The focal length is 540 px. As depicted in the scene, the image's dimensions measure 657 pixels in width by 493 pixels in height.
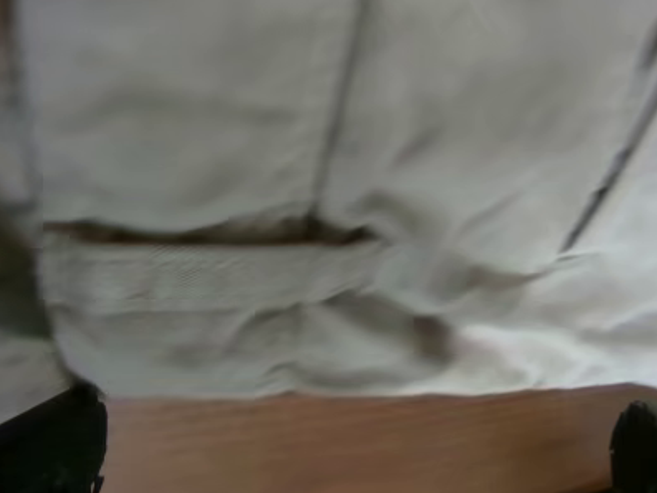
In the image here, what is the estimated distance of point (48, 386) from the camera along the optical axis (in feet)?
0.360

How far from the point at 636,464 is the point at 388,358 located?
1.86 inches

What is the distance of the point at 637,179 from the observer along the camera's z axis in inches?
4.36

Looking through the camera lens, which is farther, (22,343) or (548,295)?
(548,295)

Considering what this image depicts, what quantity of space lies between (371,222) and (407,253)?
0.011m

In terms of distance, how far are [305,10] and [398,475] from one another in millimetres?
193

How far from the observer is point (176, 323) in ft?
0.304

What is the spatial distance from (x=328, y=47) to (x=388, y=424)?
0.140 m

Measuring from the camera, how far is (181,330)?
9.4 centimetres

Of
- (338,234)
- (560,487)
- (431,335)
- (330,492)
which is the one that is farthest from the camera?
(560,487)

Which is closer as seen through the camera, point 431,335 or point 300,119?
point 300,119

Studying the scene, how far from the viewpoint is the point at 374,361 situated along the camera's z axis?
110mm

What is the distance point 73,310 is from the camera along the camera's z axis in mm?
88

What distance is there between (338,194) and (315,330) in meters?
0.027

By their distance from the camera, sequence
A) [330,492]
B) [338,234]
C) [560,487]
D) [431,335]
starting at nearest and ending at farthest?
[338,234] < [431,335] < [330,492] < [560,487]

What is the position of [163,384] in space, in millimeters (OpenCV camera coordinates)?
(-30, 25, 102)

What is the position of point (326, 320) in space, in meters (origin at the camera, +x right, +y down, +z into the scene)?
(0.000, 0.014, 0.101)

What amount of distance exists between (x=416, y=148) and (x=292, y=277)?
0.030 metres

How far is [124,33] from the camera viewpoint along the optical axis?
0.071m

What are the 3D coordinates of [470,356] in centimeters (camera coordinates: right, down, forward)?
(3.3, 2.5, 12.2)

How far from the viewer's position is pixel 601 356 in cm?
14.1

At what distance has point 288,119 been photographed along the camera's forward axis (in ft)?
0.262

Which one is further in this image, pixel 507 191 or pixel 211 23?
pixel 507 191
